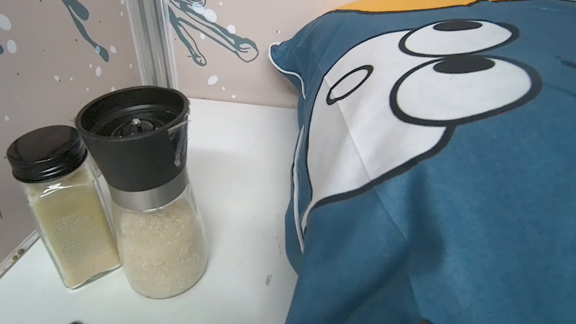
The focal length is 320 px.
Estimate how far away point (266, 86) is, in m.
0.50
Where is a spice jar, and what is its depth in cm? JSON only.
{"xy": [49, 159], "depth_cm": 18.5}
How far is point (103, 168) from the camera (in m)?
0.18
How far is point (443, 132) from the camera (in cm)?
14.2
